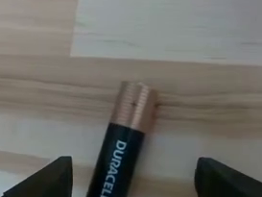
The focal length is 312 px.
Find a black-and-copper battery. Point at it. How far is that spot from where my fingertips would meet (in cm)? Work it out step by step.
Where the fingertips would meet: at (135, 169), depth ≈ 11.0 cm
Black-and-copper battery: at (118, 150), depth ≈ 10.5 cm
Ahead = object depth - fingertip depth = 10.5 - 11.0 = -0.5 cm
Right of the fingertips ≈ -0.6 cm
Down from the fingertips ≈ -0.7 cm
Distance = √(ahead² + right² + down²) = √((-0.5)² + (-0.6)² + (-0.7)²) = 1.0 cm
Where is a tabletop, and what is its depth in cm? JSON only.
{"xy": [229, 25], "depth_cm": 11.3}
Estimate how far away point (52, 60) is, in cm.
13.2
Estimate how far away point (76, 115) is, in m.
0.125
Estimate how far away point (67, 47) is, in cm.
13.0
